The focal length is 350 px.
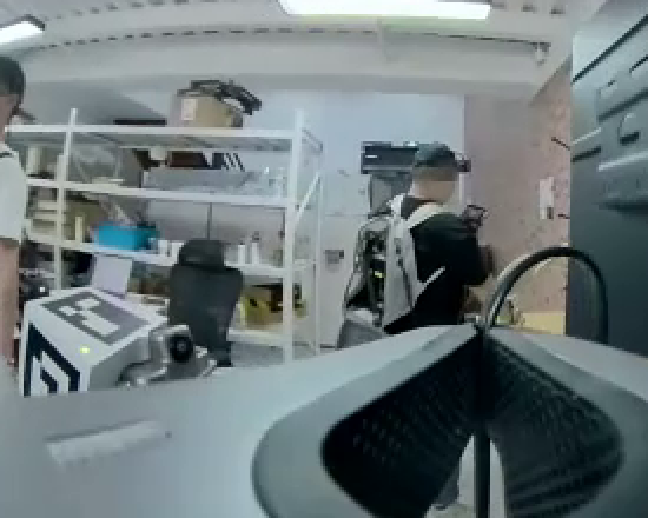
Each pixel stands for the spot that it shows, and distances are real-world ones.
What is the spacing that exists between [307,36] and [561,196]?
2225 millimetres

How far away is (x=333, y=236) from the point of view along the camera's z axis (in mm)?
3601

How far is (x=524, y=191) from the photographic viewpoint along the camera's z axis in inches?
103.72

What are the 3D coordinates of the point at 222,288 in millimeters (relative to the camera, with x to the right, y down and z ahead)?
(-532, 160, 2078)

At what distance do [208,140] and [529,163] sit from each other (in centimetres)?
240.0

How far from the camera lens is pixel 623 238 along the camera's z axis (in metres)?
0.296

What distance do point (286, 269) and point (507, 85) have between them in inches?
79.43

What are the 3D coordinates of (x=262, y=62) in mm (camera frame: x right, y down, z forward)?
(-562, -1434, 2632)

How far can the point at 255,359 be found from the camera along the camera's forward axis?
3.240 meters

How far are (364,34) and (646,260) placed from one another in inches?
107.26

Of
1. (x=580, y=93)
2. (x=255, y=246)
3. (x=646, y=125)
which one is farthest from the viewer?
(x=255, y=246)

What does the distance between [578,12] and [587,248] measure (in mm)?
1994

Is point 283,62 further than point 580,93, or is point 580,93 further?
point 283,62

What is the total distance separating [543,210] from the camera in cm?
220.3

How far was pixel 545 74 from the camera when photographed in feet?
6.328

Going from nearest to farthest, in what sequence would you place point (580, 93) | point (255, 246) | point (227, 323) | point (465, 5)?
point (580, 93) → point (465, 5) → point (227, 323) → point (255, 246)

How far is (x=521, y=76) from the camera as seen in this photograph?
211.4cm

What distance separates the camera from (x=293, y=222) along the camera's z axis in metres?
2.171

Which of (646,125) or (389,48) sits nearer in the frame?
(646,125)

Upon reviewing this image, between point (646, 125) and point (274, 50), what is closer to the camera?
point (646, 125)

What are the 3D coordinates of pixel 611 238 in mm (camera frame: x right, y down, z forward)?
(318, -6, 321)

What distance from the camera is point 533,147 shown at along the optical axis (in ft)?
7.603

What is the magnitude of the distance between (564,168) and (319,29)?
2.079 m
